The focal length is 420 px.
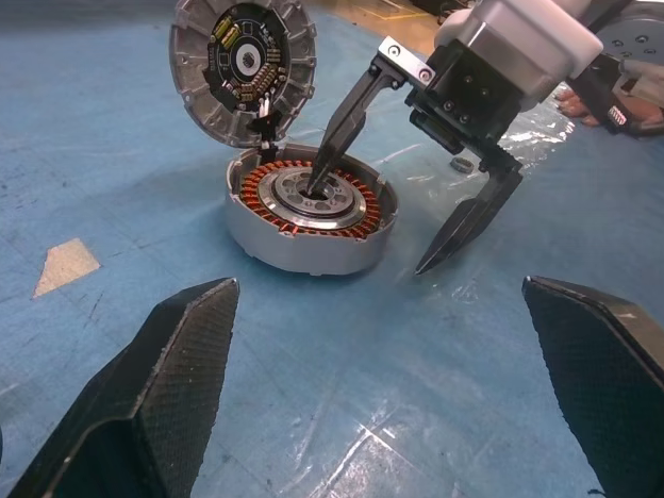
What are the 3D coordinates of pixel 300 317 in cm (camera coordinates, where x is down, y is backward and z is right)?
(3.2, -19.6, -1.4)

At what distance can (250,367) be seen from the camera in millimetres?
170

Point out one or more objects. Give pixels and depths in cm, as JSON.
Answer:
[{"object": "lid", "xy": [242, 62], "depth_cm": 21.5}, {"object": "motor housing", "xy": [311, 212], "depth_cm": 21.0}]

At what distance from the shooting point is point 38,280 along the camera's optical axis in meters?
0.181

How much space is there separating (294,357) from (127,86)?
0.911 feet

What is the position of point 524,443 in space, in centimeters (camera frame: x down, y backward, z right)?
(8.1, -17.2, 8.0)

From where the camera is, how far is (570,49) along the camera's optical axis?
0.515 ft

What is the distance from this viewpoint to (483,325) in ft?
0.715

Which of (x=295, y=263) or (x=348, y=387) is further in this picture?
(x=295, y=263)

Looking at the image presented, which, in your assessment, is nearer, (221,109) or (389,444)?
(389,444)

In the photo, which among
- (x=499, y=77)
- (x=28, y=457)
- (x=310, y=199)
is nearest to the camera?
(x=28, y=457)

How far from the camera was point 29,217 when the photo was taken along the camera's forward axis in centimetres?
20.9

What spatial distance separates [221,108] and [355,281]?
0.111 m

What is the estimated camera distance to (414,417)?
0.170m

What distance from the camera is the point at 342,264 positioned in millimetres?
207

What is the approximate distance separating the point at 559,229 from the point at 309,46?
0.726ft

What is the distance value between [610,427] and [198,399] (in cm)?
7.2

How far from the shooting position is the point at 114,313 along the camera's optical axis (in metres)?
0.177
